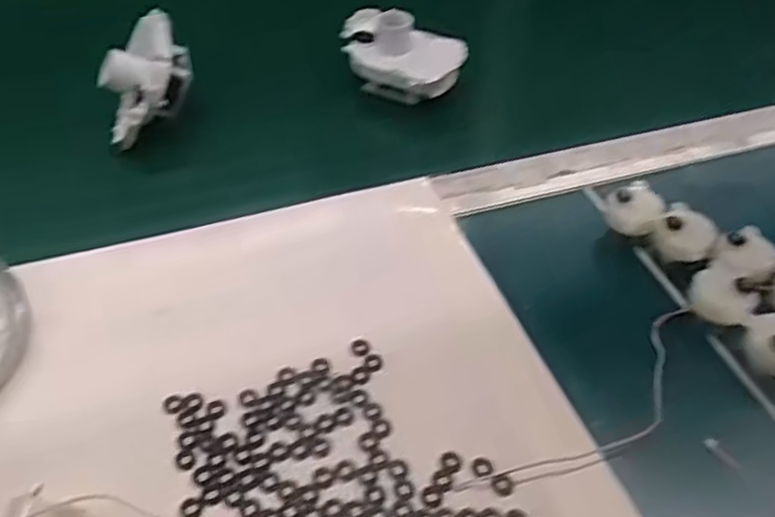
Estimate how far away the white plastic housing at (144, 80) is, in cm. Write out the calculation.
Endpoints: (157, 8), (120, 151)
Real size: about 10.8 cm
Size in the image = sqrt((157 - 120)^2 + (151 - 8)^2) = 148 px
Focal length: about 710 px
Distance = focal length * real size / size in the image = 710 * 10.8 / 148 = 51.8 cm
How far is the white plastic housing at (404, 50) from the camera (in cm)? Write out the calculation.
Endpoints: (341, 50), (468, 50)
Real size: about 10.0 cm
Size in the image = 468 - 341 = 127 px
Distance = focal length * real size / size in the image = 710 * 10.0 / 127 = 55.9 cm
